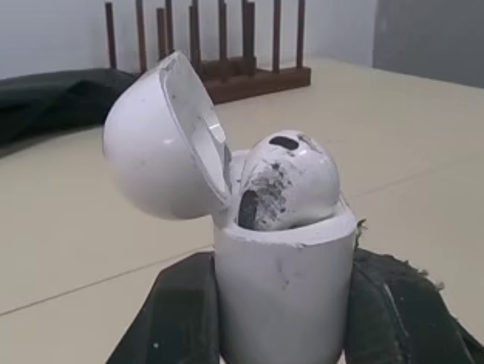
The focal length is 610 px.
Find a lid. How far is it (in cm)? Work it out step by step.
Position in the image: (164, 149)
Edge pixels: (136, 82), (198, 216)
Span in pixels = sqrt((198 - 136)**2 + (216 - 82)**2) = 148 px
Actual span ~ 2.0 cm
Depth = focal length * actual span / span in pixels = 610 * 2.0 / 148 = 8.2 cm
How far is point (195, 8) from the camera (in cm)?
68.3
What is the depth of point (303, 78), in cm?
70.0
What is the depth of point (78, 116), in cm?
54.8
